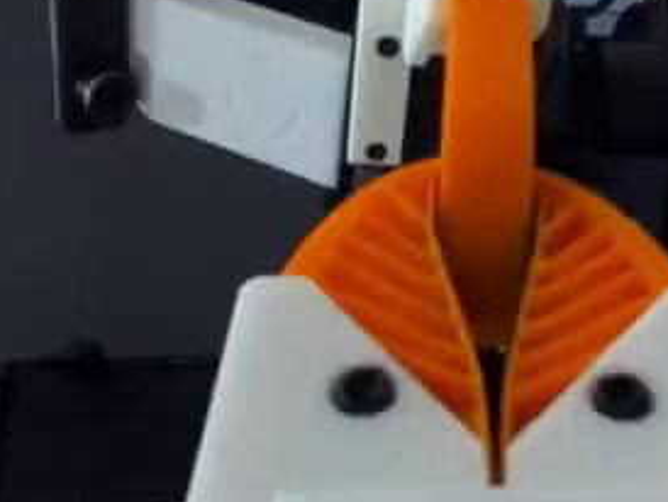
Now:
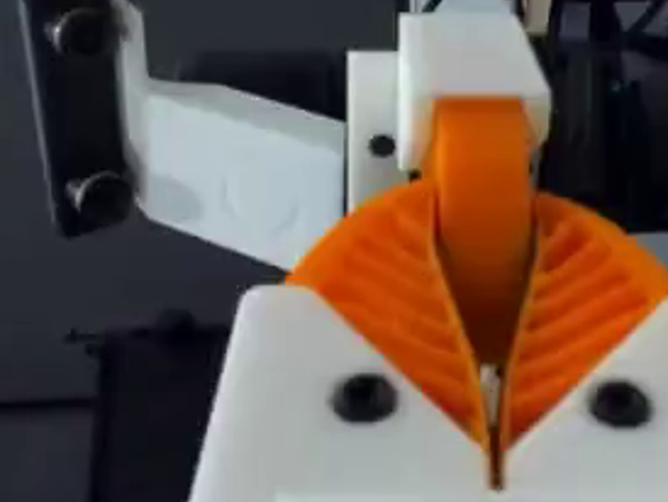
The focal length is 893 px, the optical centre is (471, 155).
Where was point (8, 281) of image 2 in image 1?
out of view
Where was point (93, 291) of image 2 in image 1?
out of view
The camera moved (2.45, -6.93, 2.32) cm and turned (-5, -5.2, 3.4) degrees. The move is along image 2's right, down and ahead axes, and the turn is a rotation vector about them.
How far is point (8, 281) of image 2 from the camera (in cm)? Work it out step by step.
Match in image 1: out of view, so can't triangulate
Depth ≈ 199.8 cm
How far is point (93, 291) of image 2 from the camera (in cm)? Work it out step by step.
Match in image 1: out of view, so can't triangulate
Depth ≈ 198.9 cm
